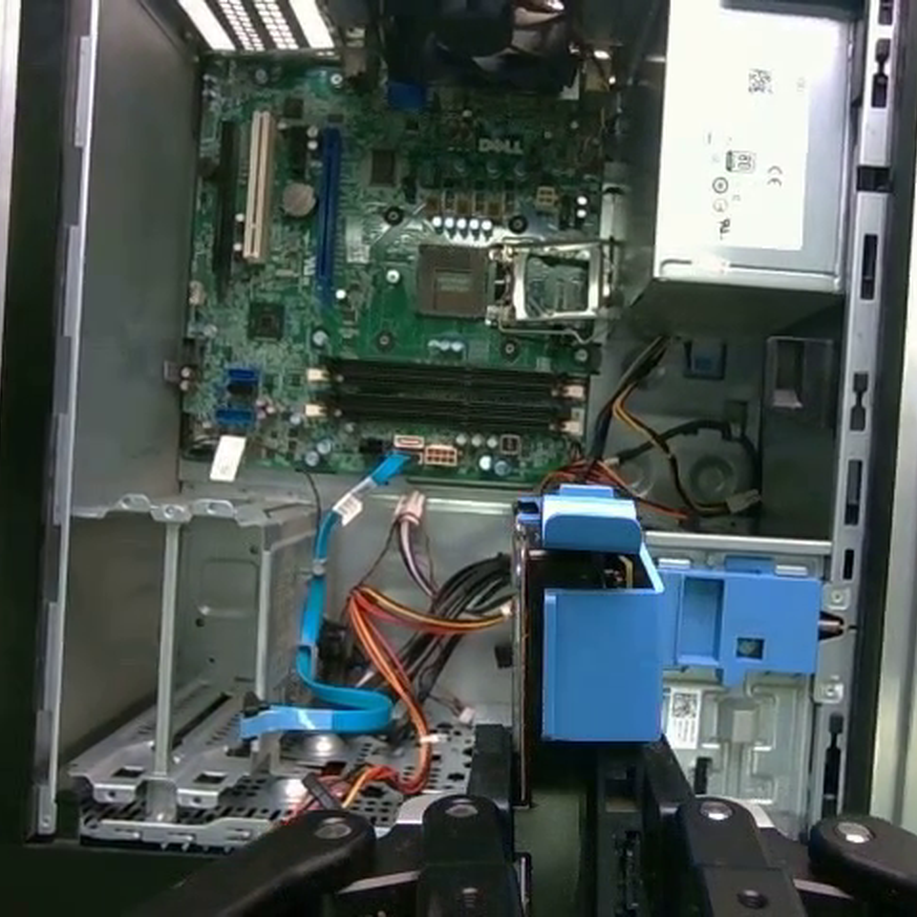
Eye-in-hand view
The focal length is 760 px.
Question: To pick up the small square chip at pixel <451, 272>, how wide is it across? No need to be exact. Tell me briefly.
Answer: Best guess: 4cm.

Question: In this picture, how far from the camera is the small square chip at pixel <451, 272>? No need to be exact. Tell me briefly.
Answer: Approximately 45cm.

